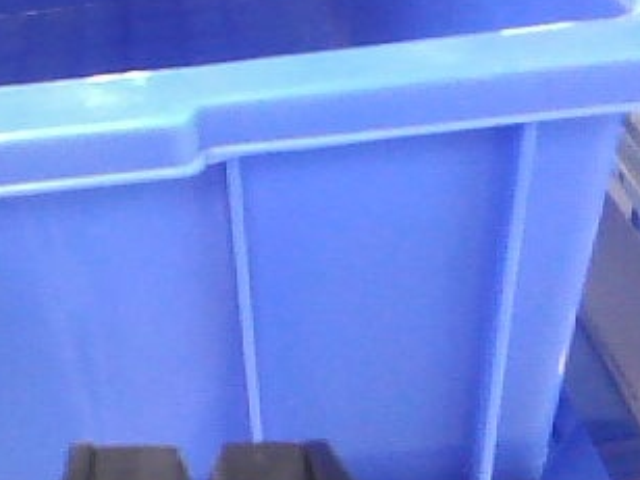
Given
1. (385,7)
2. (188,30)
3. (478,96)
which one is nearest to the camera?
(478,96)

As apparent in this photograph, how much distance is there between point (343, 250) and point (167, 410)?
2.78 inches

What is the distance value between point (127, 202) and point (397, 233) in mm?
68

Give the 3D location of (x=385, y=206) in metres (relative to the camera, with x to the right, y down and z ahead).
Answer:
(0.016, -0.008, 0.254)

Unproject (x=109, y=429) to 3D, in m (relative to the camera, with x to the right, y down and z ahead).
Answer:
(-0.060, 0.054, 0.287)

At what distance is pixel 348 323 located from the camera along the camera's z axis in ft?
0.906

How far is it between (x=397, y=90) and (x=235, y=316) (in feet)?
0.254

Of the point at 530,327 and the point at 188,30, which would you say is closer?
the point at 530,327

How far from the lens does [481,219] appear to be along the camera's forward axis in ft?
0.860

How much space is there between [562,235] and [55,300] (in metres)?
0.129

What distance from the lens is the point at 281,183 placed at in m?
0.244

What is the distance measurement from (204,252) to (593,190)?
9.5 cm

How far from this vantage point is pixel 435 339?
285 millimetres

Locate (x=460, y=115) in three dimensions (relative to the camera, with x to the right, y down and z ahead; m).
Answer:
(0.030, -0.027, 0.232)

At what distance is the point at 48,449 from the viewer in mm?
288

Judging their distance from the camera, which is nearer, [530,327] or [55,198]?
[55,198]

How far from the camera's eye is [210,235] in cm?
25.0

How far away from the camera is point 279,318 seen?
0.271 m

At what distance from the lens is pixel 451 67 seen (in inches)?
9.00

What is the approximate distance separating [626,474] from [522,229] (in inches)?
5.10

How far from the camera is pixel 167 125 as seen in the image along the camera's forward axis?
21.8 cm

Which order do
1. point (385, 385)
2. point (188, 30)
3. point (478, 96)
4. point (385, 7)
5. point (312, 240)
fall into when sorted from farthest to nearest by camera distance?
point (188, 30), point (385, 7), point (385, 385), point (312, 240), point (478, 96)
